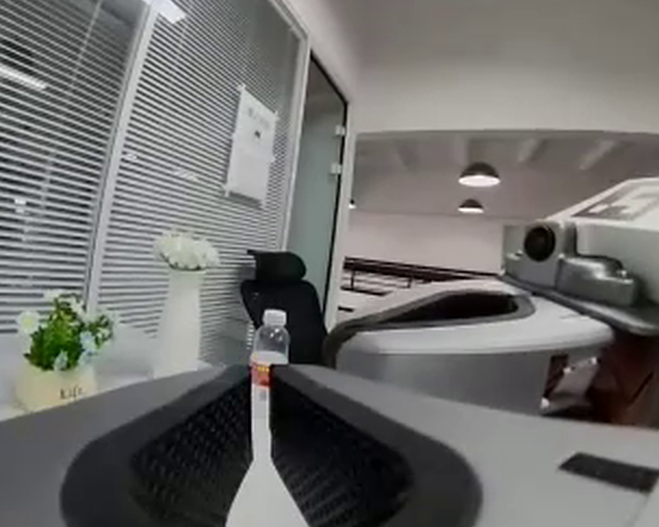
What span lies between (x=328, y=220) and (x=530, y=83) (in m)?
2.08

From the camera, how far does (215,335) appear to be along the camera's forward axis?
136.8 cm

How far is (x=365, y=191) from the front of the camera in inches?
197.85

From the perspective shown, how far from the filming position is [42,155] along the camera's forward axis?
592 mm

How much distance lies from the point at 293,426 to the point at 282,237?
5.861ft

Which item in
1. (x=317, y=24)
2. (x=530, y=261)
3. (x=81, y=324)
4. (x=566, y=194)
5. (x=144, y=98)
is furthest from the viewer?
(x=566, y=194)

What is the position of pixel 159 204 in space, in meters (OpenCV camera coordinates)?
(-0.572, -0.186, 0.991)

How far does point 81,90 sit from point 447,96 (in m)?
2.77

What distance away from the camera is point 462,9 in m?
2.51

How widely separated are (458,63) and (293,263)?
7.841 feet

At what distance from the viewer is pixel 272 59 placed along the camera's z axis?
1.53 metres

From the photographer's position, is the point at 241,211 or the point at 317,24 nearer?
the point at 241,211

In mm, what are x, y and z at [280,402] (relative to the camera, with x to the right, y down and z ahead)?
(-15, 45, 104)

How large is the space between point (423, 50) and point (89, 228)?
310.4 cm

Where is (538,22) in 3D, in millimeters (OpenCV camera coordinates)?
(2013, -2027, 2293)

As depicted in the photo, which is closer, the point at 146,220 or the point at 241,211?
the point at 146,220

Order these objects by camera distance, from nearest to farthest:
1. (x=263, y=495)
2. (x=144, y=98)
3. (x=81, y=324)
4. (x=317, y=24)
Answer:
(x=263, y=495), (x=81, y=324), (x=144, y=98), (x=317, y=24)

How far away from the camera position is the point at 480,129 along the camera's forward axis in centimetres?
249.9

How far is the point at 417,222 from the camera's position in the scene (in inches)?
196.88

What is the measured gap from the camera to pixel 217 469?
0.09 metres

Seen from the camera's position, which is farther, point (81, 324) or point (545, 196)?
point (545, 196)

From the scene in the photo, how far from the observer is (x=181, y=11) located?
89.5cm

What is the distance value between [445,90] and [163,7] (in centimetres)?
247.3
